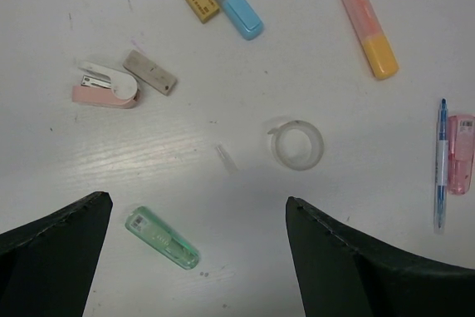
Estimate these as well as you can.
Compute the depth of the blue pen in camera coordinates.
A. 68.1 cm
B. 34.6 cm
=> B
What is the distance between the camera and the blue marker at (230, 0)?
A. 18.3 cm
B. 32.7 cm
C. 58.7 cm
=> B
how far ahead of the gripper tips is the tan eraser at (203, 2) along its axis
A. 117.4 cm
B. 54.7 cm
C. 25.5 cm
D. 252.0 cm
=> C
Tell me the distance between the camera and the grey eraser at (149, 73).
A. 11.2 cm
B. 33.0 cm
C. 19.3 cm
=> B
Must the jaws be moved left so they line up with the orange marker at (367, 23)?
A. No
B. Yes
=> A
closer to the fingers: the green marker at (164, 240) or the pink marker at (462, 152)
A. the pink marker
B. the green marker
=> B
